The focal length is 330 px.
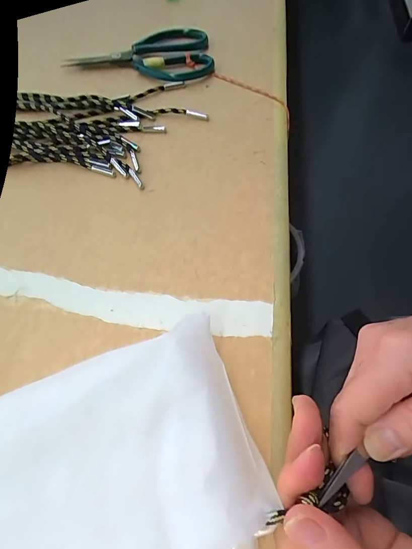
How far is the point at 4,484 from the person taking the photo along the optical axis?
0.545 feet

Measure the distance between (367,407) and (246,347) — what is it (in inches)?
3.30

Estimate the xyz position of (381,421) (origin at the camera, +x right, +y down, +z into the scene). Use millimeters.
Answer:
(93, 78, 176)

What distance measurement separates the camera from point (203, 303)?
0.824 feet

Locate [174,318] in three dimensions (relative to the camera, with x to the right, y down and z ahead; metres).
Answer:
(-0.023, 0.033, 0.245)

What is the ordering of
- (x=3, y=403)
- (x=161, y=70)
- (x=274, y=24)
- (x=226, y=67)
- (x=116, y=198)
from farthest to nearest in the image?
1. (x=226, y=67)
2. (x=274, y=24)
3. (x=161, y=70)
4. (x=116, y=198)
5. (x=3, y=403)

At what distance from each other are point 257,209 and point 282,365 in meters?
0.135

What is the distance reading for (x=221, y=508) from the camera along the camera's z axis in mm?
151

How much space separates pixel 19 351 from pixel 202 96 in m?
0.321

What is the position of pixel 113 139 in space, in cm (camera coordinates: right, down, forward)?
(-9.5, -13.8, 33.8)

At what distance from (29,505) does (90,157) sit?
0.283 m

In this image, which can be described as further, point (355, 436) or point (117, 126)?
point (117, 126)

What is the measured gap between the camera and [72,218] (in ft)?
0.973

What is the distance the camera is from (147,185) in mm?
312

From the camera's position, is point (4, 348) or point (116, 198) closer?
point (4, 348)

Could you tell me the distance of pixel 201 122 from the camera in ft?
1.168

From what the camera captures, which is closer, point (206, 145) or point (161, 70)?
point (206, 145)

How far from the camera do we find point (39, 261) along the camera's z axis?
277 millimetres

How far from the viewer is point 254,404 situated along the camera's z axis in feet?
0.707

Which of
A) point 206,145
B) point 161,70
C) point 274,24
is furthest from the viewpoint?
point 274,24

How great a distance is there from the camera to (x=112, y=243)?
0.916 ft

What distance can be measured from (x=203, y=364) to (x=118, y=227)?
0.155m

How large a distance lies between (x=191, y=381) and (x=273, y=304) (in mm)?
96
